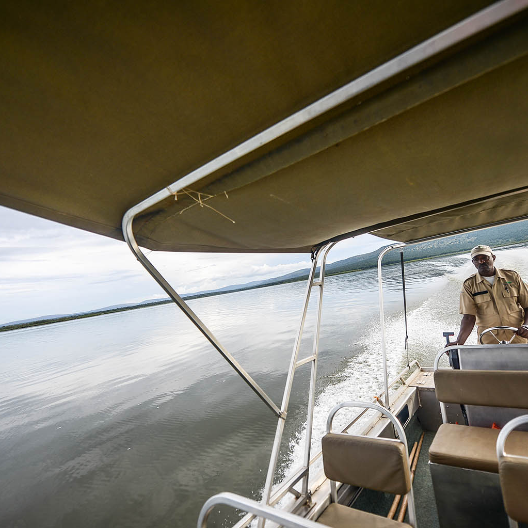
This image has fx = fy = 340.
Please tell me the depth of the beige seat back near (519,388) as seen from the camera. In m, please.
1.82 m.
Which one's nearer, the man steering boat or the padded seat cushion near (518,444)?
The padded seat cushion.
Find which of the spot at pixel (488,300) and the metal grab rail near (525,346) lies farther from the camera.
The spot at pixel (488,300).
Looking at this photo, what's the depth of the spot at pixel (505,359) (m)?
2.08 m.
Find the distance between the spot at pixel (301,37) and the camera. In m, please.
0.79 m.
